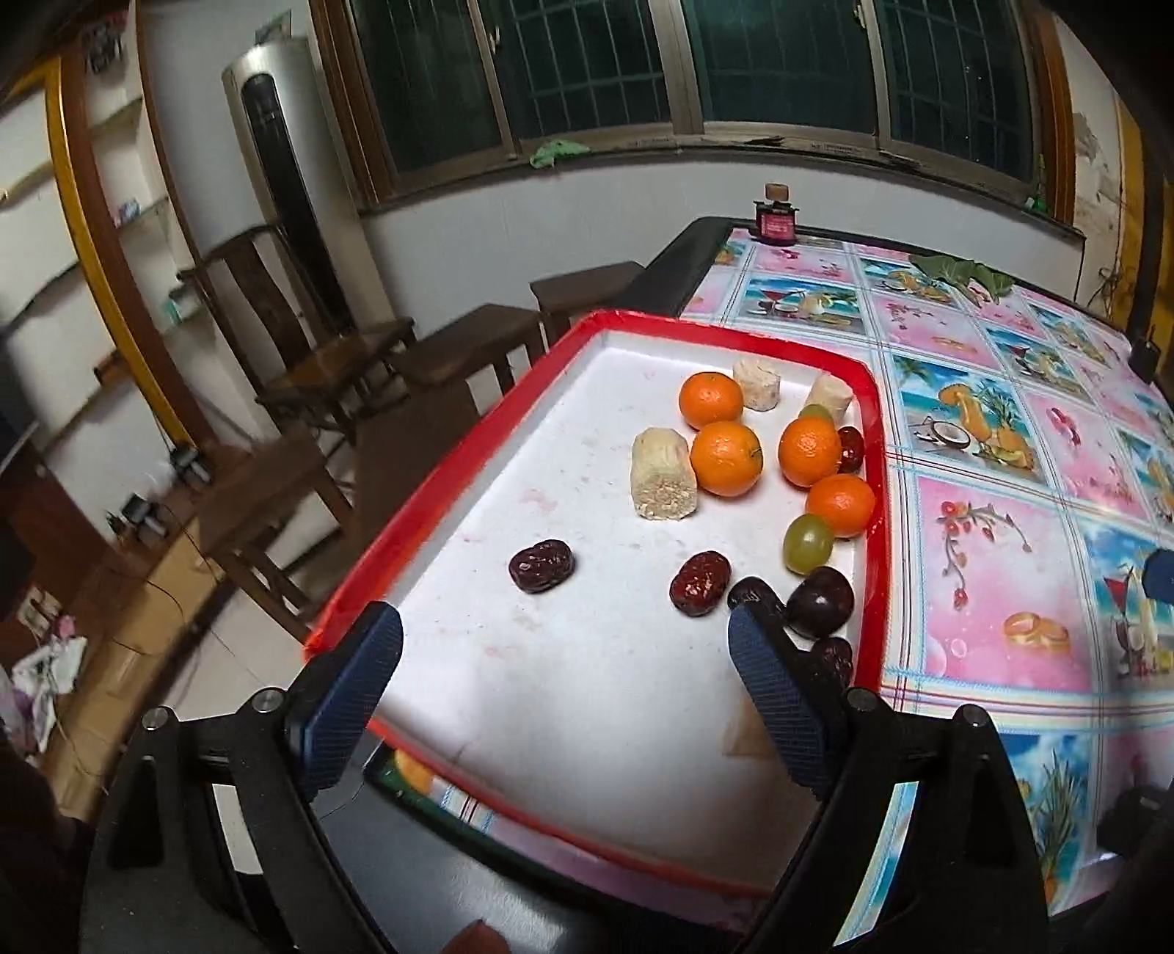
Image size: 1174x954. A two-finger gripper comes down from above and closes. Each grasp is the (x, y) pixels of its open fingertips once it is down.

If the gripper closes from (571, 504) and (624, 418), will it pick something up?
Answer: No

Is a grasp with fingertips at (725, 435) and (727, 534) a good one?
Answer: Yes

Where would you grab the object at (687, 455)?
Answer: [[631, 438], [663, 545]]

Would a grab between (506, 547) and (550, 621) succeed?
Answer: Yes

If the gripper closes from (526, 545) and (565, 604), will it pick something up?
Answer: Yes

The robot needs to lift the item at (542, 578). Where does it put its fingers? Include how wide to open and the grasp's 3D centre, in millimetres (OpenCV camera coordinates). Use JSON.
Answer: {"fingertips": [[520, 543], [575, 603]], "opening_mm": 43, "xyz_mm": [-8, 40, 198]}

